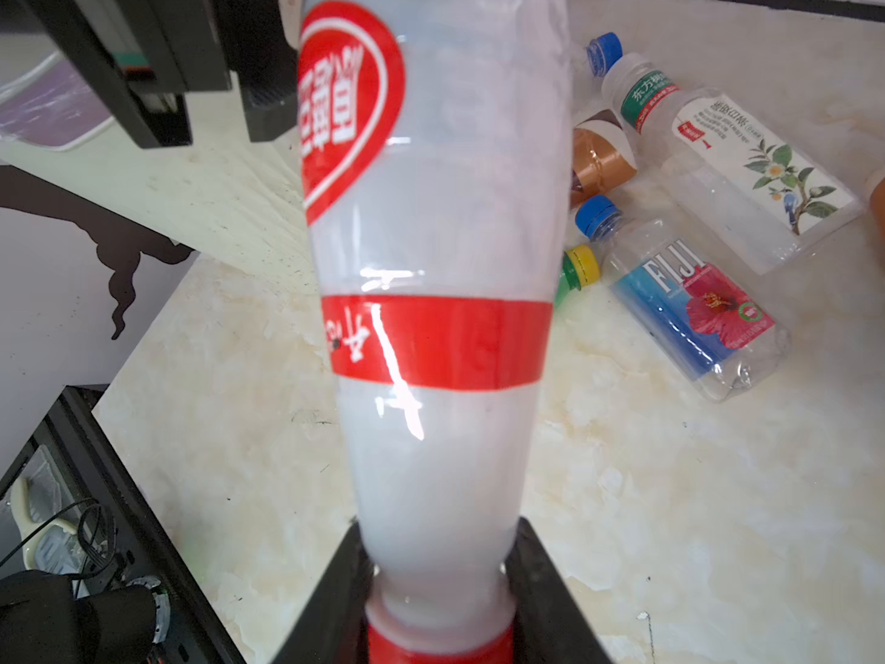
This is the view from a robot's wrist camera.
how wide is the white label located at <760, 164>, more than 60 mm?
A) No
B) Yes
Answer: A
From the image, estimate how long the white label located at <760, 164> really is.
A) 117 mm
B) 79 mm
Answer: A
distance from camera to the red label located at <365, 52>?
A) 50 mm
B) 24 mm
C) 12 mm
Answer: A
